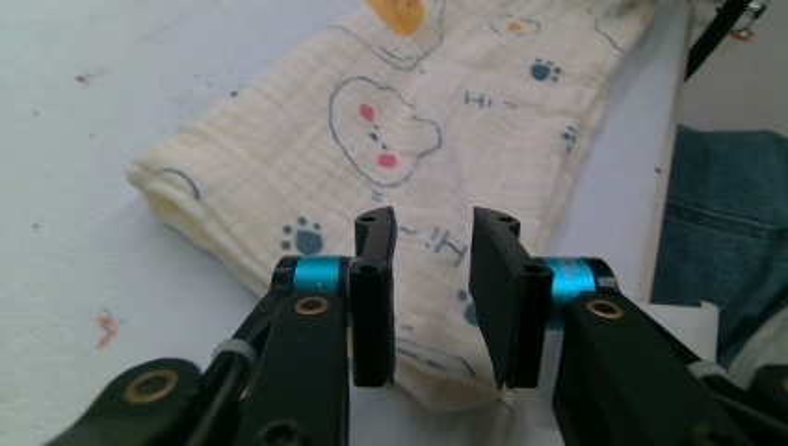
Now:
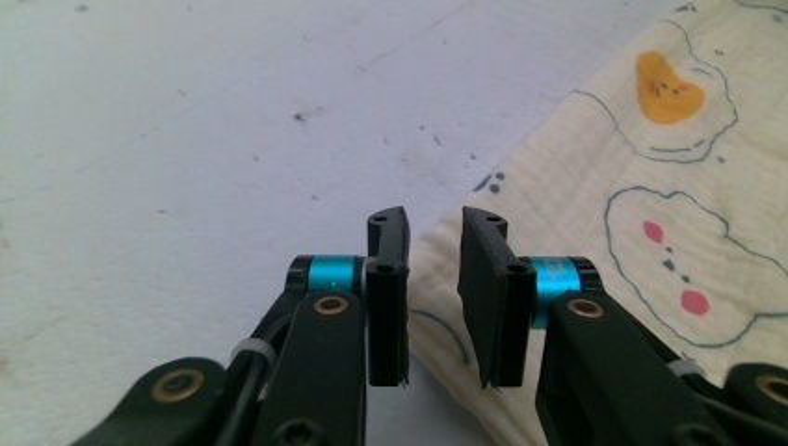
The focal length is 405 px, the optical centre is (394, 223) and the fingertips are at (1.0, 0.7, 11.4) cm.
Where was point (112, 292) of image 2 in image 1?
out of view
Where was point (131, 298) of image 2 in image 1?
out of view
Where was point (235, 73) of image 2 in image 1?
[16, 48]
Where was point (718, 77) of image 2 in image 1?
[439, 2]
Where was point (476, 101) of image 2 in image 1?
[245, 52]
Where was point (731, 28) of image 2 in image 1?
out of view
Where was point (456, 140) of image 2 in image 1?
[224, 82]
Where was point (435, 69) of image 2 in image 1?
[213, 33]
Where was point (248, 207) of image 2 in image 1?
[25, 150]
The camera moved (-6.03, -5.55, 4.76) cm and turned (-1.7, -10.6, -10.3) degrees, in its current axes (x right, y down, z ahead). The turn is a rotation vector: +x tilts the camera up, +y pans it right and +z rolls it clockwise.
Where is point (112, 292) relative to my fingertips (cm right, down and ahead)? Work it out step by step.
Same point in image 1: out of view, so can't triangulate
Estimated depth ≈ 12.8 cm
Right of the camera = (x − centre x) × depth / focal length = (112 − 394) × 12.8 / 405 = -8.9 cm
Down from the camera = (y − centre y) × depth / focal length = (292 − 223) × 12.8 / 405 = 2.2 cm
From the fingertips = (right, down, depth) − fingertips = (-8.9, 2.2, 12.8) − (1.0, 0.7, 11.4) = (-9.9, 1.5, 1.4) cm
Would closing now pinch that exact spot? no
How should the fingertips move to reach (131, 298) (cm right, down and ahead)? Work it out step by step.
Same point in image 1: out of view, so can't triangulate
Estimated depth ≈ 12.7 cm
Right of the camera ≈ -8.4 cm
Down from the camera ≈ 2.4 cm
From the fingertips = (right, down, depth) − fingertips = (-8.4, 2.4, 12.7) − (1.0, 0.7, 11.4) = (-9.4, 1.7, 1.3) cm
Would closing now pinch that exact spot? no
